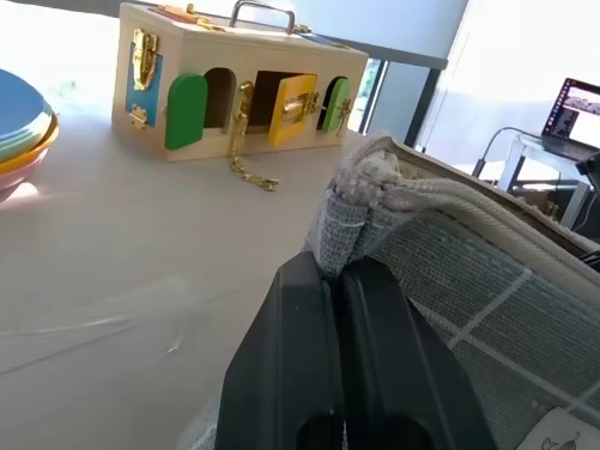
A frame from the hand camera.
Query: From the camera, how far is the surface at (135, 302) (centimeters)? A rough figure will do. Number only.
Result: 28
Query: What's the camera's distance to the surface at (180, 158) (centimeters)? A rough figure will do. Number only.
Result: 49
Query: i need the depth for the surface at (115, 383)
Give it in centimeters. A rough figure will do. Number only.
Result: 22
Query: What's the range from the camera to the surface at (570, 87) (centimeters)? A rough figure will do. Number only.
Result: 158
